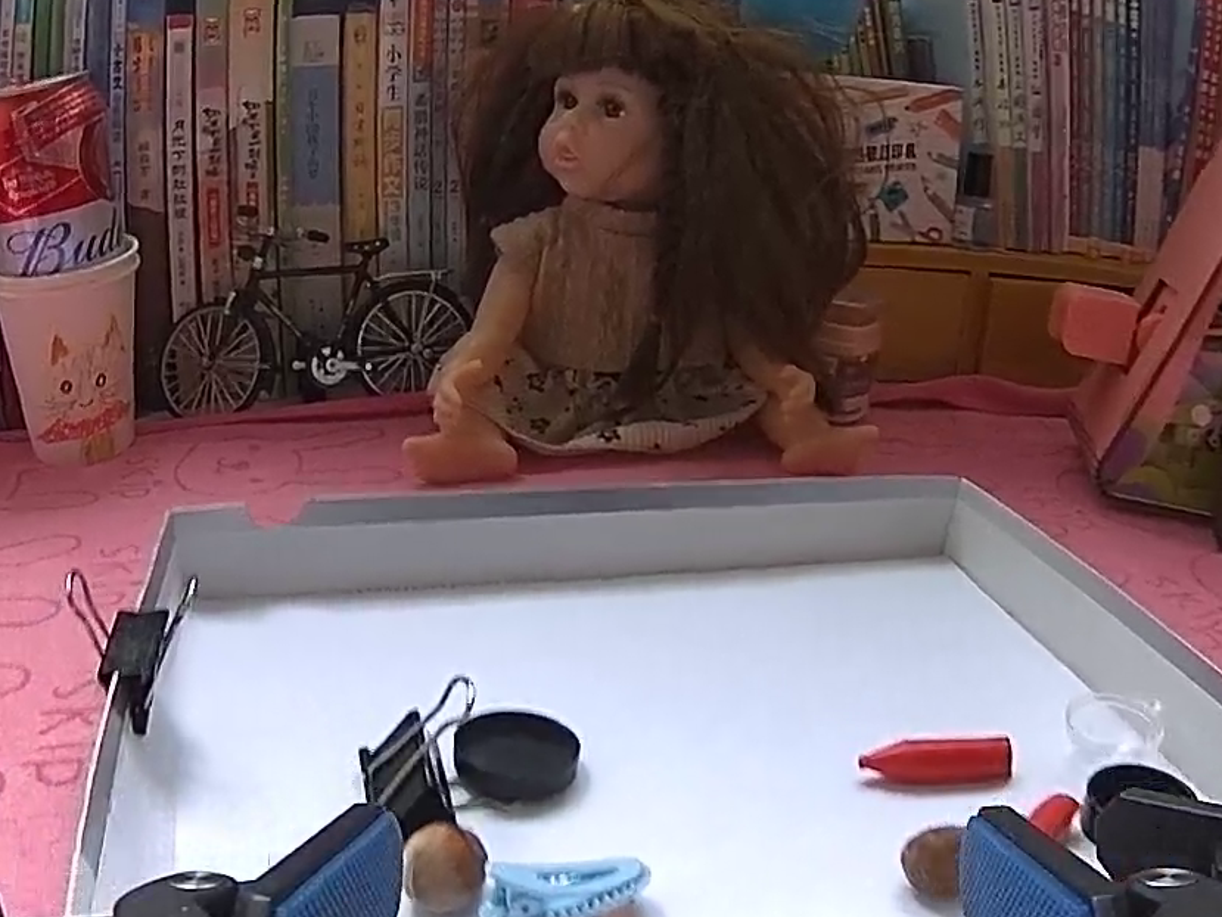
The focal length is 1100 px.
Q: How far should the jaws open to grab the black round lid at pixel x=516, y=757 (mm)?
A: 33
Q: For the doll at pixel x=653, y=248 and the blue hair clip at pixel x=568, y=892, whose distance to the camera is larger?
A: doll
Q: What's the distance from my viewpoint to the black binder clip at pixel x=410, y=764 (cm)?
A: 26.0
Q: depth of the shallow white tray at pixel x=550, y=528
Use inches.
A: 15.0
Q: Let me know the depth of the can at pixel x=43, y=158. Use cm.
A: 39.3
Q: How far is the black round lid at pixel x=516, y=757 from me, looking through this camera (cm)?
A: 27.8
